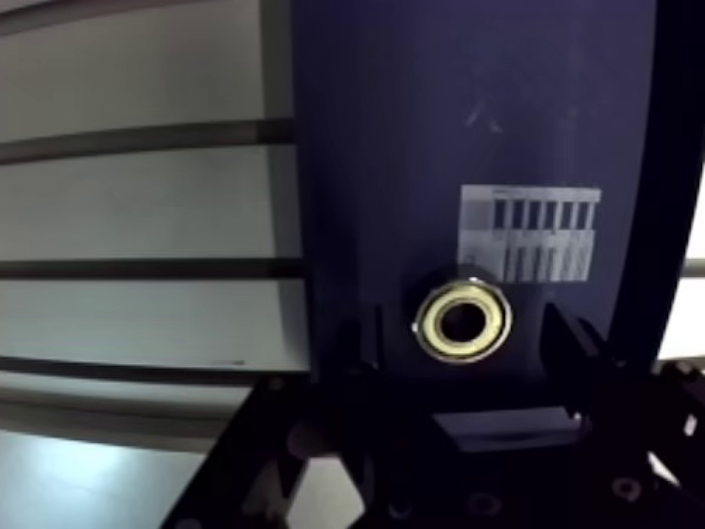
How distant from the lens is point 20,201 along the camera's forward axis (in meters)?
0.183

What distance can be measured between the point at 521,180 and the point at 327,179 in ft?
0.209

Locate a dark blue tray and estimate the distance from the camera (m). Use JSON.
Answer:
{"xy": [382, 139], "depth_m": 0.166}

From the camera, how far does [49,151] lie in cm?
17.8

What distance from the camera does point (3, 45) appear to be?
15.7 centimetres

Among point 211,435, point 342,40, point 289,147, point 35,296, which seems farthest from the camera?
point 211,435

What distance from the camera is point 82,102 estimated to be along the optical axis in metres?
0.167

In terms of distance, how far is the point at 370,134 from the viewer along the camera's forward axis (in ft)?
0.543

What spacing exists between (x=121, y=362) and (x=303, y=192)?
4.58 inches

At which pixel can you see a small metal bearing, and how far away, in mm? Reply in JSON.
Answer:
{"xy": [463, 320], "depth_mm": 186}

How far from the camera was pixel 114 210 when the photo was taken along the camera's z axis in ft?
0.606

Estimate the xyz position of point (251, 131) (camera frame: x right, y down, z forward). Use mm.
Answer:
(-34, -45, 176)

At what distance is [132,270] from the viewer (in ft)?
0.652

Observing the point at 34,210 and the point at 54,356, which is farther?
the point at 54,356

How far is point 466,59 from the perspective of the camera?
0.155 meters

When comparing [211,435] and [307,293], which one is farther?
[211,435]

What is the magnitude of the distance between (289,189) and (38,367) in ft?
0.499

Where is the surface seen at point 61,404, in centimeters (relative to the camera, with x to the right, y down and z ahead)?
(-14.1, 6.7, 22.8)

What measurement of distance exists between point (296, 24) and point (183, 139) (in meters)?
0.059
